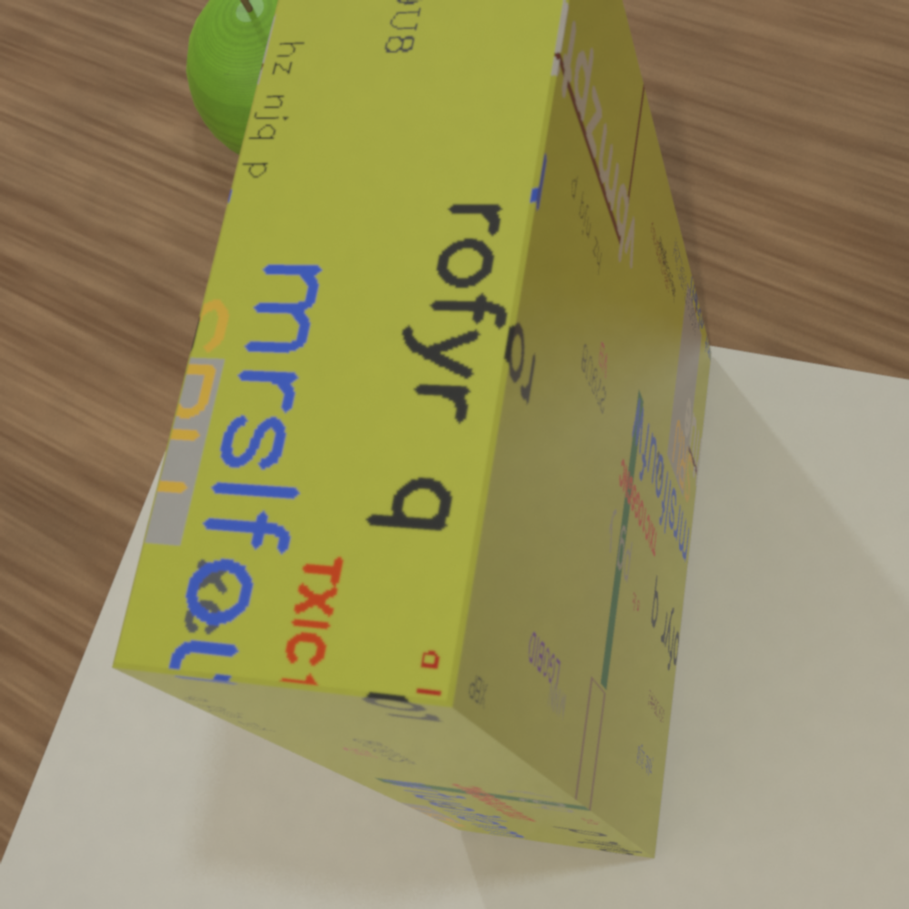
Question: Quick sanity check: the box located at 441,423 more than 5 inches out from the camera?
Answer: yep

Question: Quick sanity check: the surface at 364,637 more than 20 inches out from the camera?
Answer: nope

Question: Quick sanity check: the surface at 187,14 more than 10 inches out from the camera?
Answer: yep

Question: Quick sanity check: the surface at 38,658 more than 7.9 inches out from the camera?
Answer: yep

